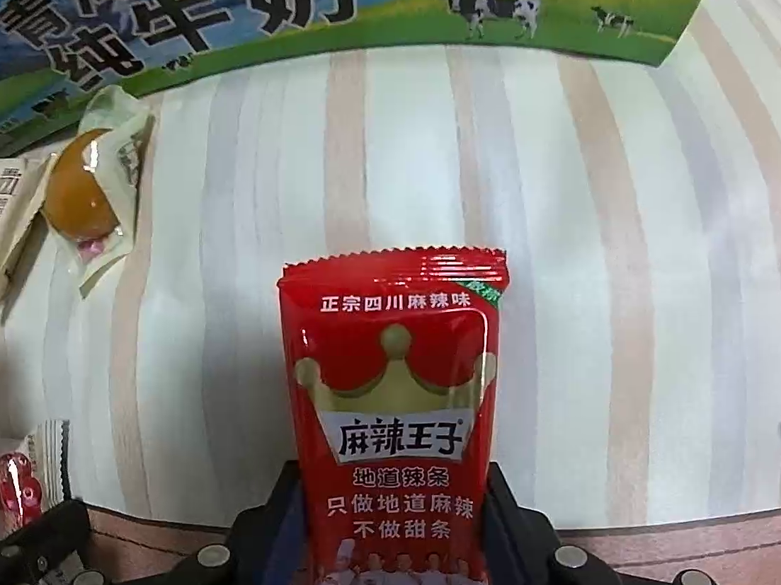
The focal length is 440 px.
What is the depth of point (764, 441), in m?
0.116
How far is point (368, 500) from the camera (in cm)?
10.4
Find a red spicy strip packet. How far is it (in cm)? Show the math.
Pixel: (398, 468)
Opposite edges: (301, 481), (488, 465)
Size in pixels = √((488 - 301)² + (481 - 465)²) = 188 px
True size ≈ 4.7 cm
Depth = focal length × true size / size in pixels = 440 × 4.7 / 188 = 11.0 cm
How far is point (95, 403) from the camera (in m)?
0.141
